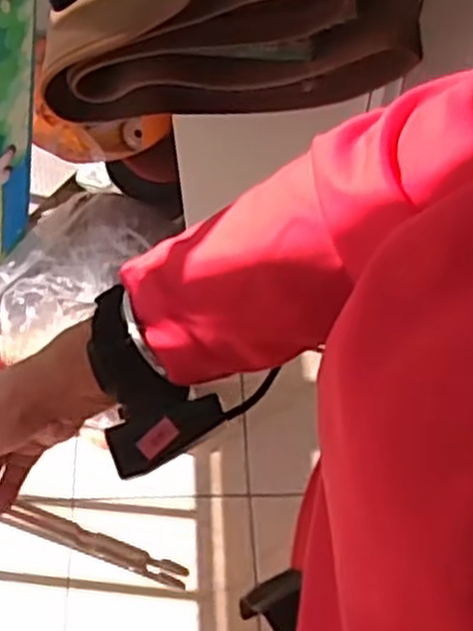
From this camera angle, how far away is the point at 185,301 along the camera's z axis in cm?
40.9

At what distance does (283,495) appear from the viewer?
1370 mm

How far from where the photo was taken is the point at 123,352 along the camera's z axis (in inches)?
17.52

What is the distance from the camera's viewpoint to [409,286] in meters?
0.284

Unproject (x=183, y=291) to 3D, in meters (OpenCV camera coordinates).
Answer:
(-0.029, -0.015, 0.409)

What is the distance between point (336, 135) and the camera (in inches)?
14.32

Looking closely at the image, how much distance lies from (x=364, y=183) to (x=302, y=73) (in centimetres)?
36.6

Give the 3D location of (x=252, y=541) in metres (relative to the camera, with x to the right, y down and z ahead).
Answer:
(0.020, 0.356, 1.343)

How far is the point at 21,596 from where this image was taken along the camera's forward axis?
4.174 ft

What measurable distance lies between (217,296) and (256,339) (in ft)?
0.104

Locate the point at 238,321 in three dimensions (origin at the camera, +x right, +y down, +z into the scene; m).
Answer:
(0.000, 0.001, 0.401)

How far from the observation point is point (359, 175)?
33.4 cm

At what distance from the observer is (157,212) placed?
139.8cm

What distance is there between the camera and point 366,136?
1.166 feet
